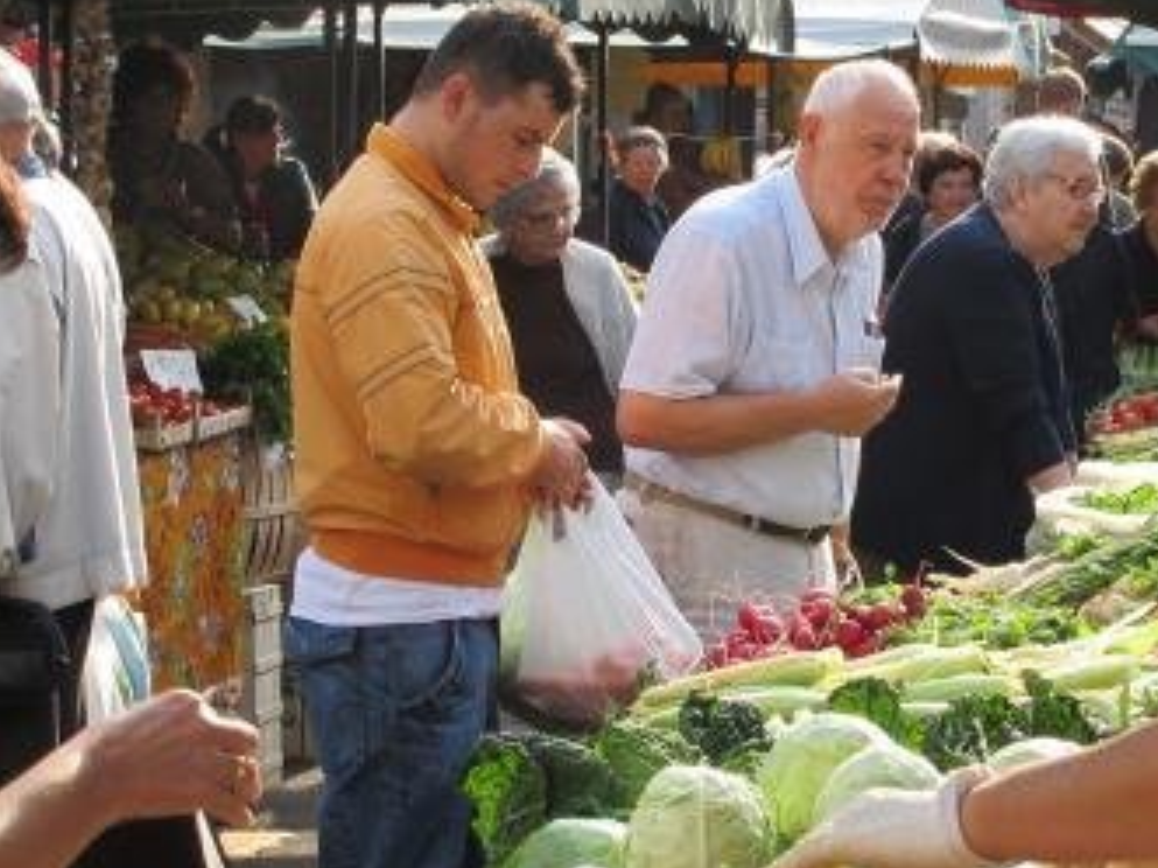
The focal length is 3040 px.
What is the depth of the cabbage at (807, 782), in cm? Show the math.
Opposite edges: (870, 721), (775, 830)
True size ≈ 23.0 cm
Apparent size = √((870 - 775)² + (830 - 721)²) = 145 px
Depth = focal length × true size / apparent size = 3040 × 23.0 / 145 = 482.2 cm
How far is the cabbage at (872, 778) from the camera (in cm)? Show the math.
Opposite edges: (806, 824), (940, 782)
True size ≈ 21.7 cm
Apparent size = √((940 - 806)² + (824 - 782)²) = 140 px
Depth = focal length × true size / apparent size = 3040 × 21.7 / 140 = 471.2 cm
